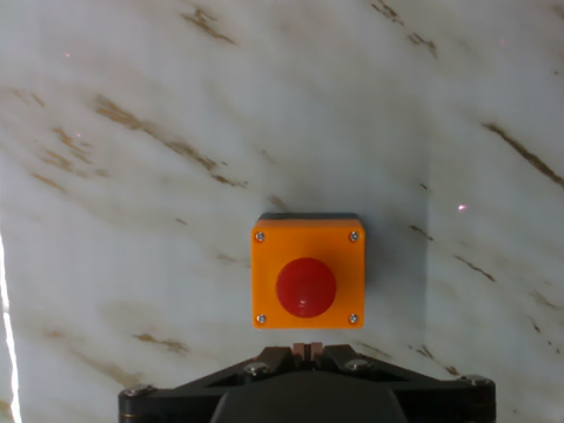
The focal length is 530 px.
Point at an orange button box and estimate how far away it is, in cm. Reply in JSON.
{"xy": [308, 273], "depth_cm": 33.8}
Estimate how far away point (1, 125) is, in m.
0.41
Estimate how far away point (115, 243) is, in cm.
42.5
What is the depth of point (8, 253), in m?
0.43
